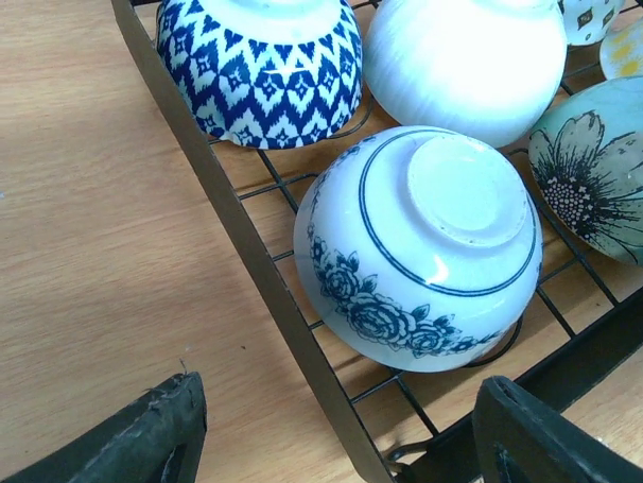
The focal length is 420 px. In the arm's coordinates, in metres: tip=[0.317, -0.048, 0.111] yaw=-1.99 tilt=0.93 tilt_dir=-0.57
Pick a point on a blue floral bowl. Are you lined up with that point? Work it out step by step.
Blue floral bowl: at (605, 149)
Spot straight below the gripper: (295, 426)
Gap right in the image ≈ 0.139 m
Gap up in the image ≈ 0.125 m
Image right, in the arm's axes = (cos(yaw), sin(yaw)) = (cos(-1.99), sin(-1.99)) = (-0.407, -0.913)
Image up, in the arm's axes = (-sin(yaw), cos(yaw)) = (0.913, -0.407)
Move = gap right × image right + gap up × image up = 0.139 × (-0.407, -0.913) + 0.125 × (0.913, -0.407) = (0.058, -0.178) m
Goal = tip + move = (0.317, -0.048) + (0.058, -0.178) = (0.375, -0.226) m
Distance to move = √(0.058² + (-0.178)²) = 0.187 m
Lined up (within 0.02 m)? 0.187 ≥ 0.02, so no
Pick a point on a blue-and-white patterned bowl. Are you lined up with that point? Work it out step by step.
Blue-and-white patterned bowl: at (418, 234)
Spot straight below the gripper: (295, 426)
Gap right in the image ≈ 0.033 m
Gap up in the image ≈ 0.061 m
Image right, in the arm's axes = (cos(yaw), sin(yaw)) = (cos(-1.99), sin(-1.99)) = (-0.407, -0.913)
Image up, in the arm's axes = (-sin(yaw), cos(yaw)) = (0.913, -0.407)
Move = gap right × image right + gap up × image up = 0.033 × (-0.407, -0.913) + 0.061 × (0.913, -0.407) = (0.042, -0.055) m
Goal = tip + move = (0.317, -0.048) + (0.042, -0.055) = (0.359, -0.103) m
Distance to move = √(0.042² + (-0.055)²) = 0.069 m
Lined up (within 0.02 m)? 0.069 ≥ 0.02, so no
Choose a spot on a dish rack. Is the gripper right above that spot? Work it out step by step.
Dish rack: at (430, 466)
Spot straight below the gripper: (295, 426)
Gap right in the image ≈ 0.046 m
Gap up in the image ≈ -0.015 m
Image right, in the arm's axes = (cos(yaw), sin(yaw)) = (cos(-1.99), sin(-1.99)) = (-0.407, -0.913)
Image up, in the arm's axes = (-sin(yaw), cos(yaw)) = (0.913, -0.407)
Move = gap right × image right + gap up × image up = 0.046 × (-0.407, -0.913) + (-0.015) × (0.913, -0.407) = (-0.032, -0.036) m
Goal = tip + move = (0.317, -0.048) + (-0.032, -0.036) = (0.285, -0.084) m
Distance to move = √((-0.032)² + (-0.036)²) = 0.048 m
Lined up (within 0.02 m)? 0.048 ≥ 0.02, so no
